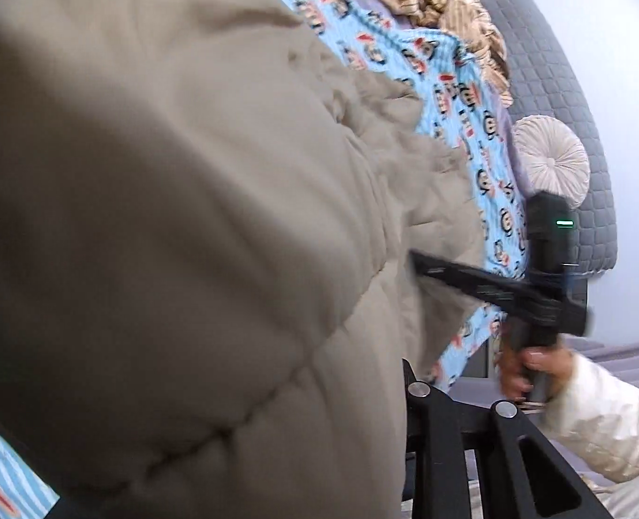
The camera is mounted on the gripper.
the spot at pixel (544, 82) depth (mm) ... 769
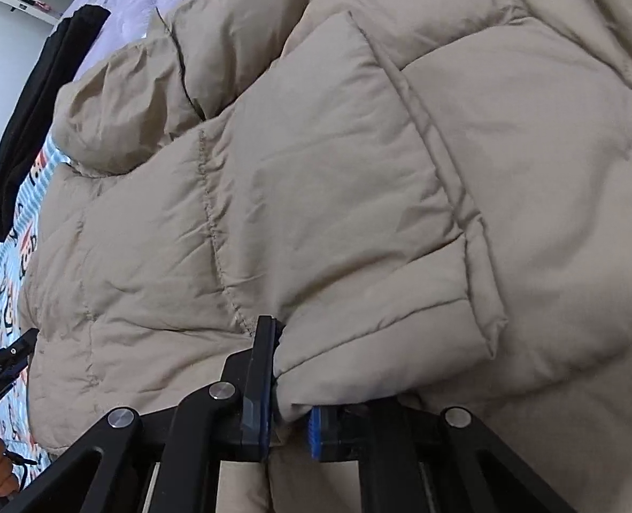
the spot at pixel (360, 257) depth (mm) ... 90
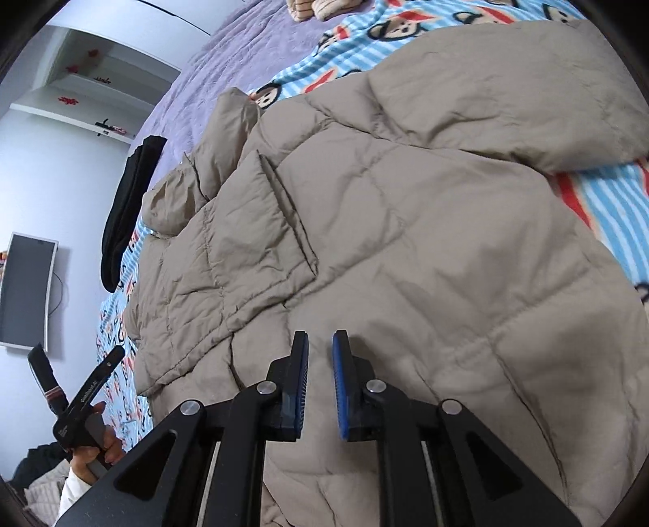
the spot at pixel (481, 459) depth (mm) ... 46
